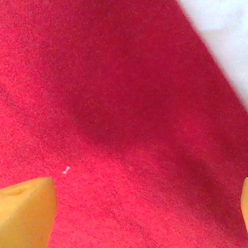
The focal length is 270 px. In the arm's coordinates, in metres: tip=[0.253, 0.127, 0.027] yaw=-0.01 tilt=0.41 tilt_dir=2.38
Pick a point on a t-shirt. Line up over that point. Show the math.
T-shirt: at (66, 59)
Where the gripper would land: (162, 167)
Gap right in the picture ~ -0.042 m
Gap up in the picture ~ 0.044 m
Picture right, in the arm's axes = (cos(yaw), sin(yaw)) = (cos(-0.01), sin(-0.01)) = (1.000, -0.010)
Picture up, in the arm's axes = (-sin(yaw), cos(yaw)) = (0.010, 1.000)
Move = gap right * picture right + gap up * picture up = -0.042 * (1.000, -0.010) + 0.044 * (0.010, 1.000) = (-0.042, 0.044) m
Goal = tip + move = (0.253, 0.127) + (-0.042, 0.044) = (0.211, 0.171) m
Distance to move = sqrt((-0.042)**2 + 0.044**2) = 0.061 m
Lined up already (within 0.02 m)? 0.061 >= 0.02, so no
